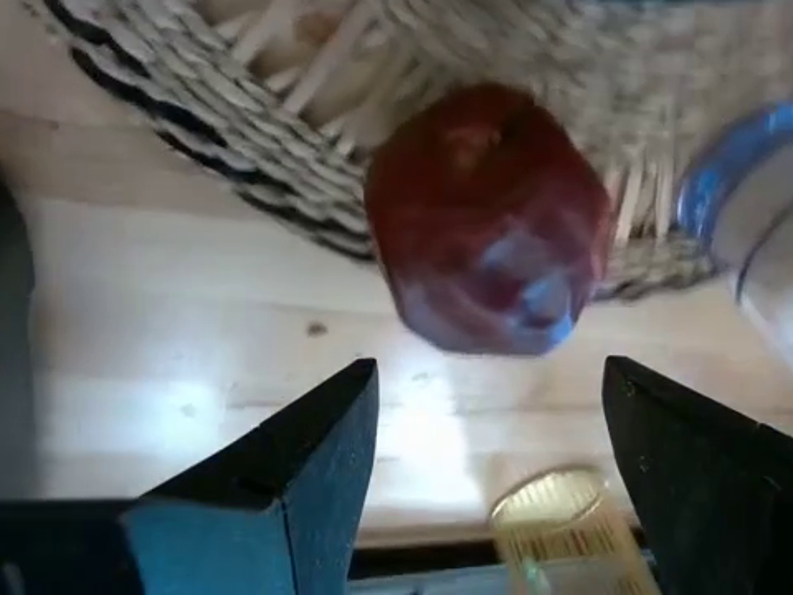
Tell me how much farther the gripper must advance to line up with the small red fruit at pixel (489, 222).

0.020 m.

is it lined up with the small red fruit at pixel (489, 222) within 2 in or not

Yes.

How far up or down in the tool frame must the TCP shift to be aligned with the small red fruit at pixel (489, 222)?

Up by 0.029 m.

